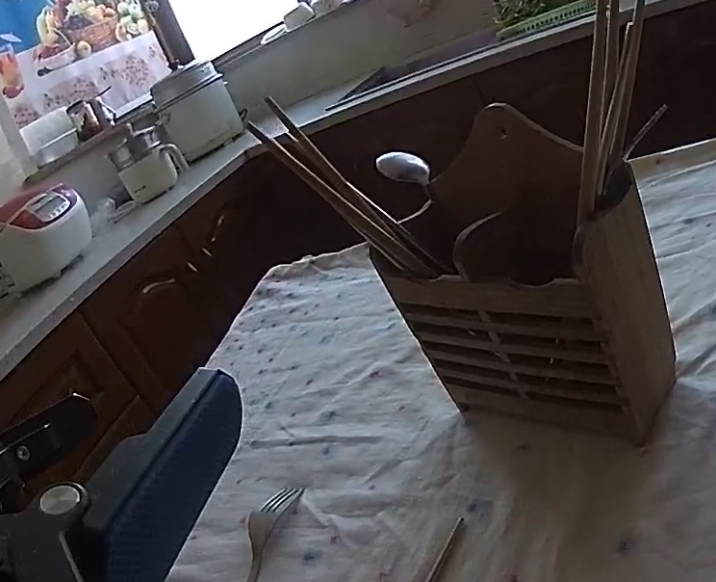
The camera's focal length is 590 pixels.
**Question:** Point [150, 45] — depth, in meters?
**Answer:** roughly 2.259 meters

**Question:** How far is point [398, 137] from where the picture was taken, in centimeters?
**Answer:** roughly 143.5 centimeters

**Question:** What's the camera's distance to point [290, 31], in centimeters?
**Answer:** roughly 197.6 centimeters

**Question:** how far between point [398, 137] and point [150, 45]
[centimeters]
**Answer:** roughly 144.2 centimeters

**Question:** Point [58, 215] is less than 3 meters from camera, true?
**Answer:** yes

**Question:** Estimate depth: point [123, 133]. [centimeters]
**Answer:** roughly 190.1 centimeters

